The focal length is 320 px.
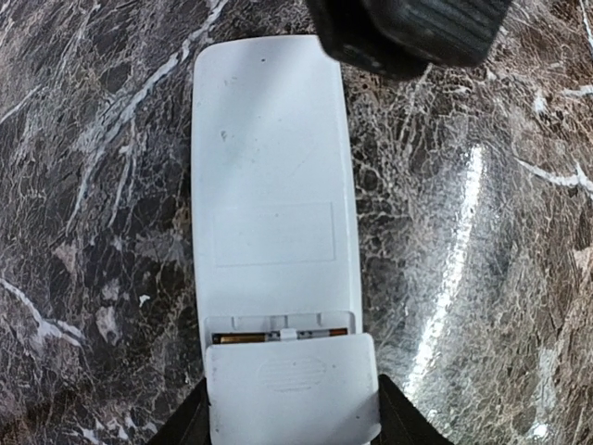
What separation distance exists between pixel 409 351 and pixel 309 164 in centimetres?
8.0

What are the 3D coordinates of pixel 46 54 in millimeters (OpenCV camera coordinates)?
(-139, -98, 128)

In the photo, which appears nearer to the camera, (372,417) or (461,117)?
(372,417)

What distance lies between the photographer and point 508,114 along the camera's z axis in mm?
116

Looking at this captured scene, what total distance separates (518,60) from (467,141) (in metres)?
0.064

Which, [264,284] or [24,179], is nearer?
[264,284]

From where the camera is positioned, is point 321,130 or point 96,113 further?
point 96,113

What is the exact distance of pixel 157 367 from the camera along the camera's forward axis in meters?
0.114

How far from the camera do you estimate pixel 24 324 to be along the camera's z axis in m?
0.117

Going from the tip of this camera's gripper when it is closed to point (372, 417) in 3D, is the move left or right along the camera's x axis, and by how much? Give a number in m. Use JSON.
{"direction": "right", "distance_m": 0.021}

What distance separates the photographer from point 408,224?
114mm

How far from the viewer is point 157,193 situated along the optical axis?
0.389 feet

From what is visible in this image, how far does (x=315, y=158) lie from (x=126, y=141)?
0.082 meters

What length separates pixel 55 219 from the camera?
0.120m

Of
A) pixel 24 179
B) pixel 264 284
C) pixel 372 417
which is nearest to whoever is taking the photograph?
pixel 372 417

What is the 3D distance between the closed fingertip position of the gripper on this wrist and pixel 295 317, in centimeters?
2.5

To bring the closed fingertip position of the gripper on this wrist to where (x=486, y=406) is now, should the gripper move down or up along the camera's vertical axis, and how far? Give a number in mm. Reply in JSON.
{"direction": "down", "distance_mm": 28}

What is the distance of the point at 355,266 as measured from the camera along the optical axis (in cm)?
9.9

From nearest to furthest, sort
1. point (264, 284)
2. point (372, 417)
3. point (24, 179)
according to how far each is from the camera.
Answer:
point (372, 417) < point (264, 284) < point (24, 179)

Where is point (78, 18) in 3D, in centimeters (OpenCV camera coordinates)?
(-12.2, -11.9, 12.9)

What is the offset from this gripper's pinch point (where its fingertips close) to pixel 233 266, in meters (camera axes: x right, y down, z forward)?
(-0.020, -0.041, 0.006)

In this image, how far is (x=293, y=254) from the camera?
0.097 m

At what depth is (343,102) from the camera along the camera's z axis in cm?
10.2

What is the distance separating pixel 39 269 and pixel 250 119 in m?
0.122

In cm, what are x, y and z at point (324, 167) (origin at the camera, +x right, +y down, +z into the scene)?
(1.1, -1.8, 9.9)

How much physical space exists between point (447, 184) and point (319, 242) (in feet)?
0.197

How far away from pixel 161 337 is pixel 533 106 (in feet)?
0.649
